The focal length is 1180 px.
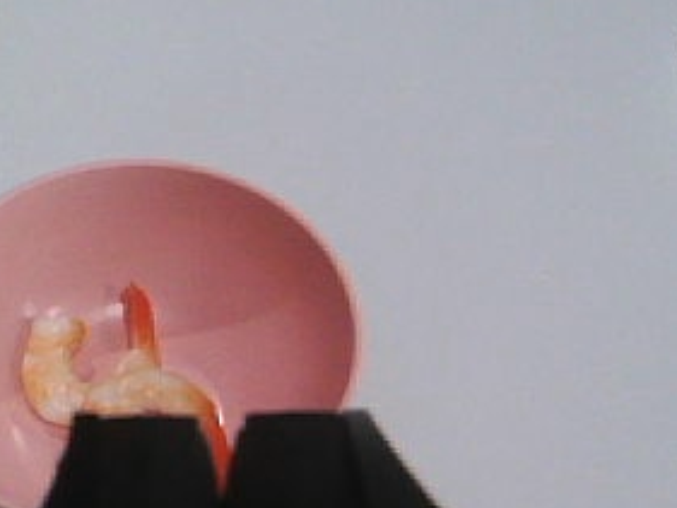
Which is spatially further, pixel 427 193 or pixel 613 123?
pixel 613 123

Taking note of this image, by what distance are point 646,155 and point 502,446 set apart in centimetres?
16.4

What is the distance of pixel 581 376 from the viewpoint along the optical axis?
432mm

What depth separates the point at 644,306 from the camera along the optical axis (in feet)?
1.499

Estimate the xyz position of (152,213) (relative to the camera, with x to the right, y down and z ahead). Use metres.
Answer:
(-0.062, -0.014, 0.396)

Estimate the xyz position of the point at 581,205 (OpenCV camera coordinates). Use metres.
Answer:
(0.096, -0.020, 0.488)

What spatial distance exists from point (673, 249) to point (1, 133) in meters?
0.271

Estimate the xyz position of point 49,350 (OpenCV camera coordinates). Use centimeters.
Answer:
(-9.5, 3.2, 38.5)

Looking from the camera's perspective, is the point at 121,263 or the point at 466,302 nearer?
the point at 121,263

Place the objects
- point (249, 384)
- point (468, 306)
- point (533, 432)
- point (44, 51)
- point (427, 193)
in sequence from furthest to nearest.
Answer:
point (44, 51), point (427, 193), point (468, 306), point (533, 432), point (249, 384)

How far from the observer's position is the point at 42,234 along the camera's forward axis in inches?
15.12

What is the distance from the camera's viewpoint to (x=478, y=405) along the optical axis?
418 millimetres

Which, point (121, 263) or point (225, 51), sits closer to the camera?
point (121, 263)

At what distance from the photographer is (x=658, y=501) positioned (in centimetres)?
40.4

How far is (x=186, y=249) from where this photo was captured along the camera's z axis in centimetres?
40.1

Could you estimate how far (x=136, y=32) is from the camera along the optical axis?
0.529 m

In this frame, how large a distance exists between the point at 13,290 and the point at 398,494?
0.992ft

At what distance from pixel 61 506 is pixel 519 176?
0.413 m

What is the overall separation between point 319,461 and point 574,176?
1.331 feet

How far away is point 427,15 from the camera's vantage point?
55.9cm

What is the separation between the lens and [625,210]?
0.489 meters

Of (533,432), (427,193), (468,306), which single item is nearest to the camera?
(533,432)

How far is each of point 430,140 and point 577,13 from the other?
0.119 metres
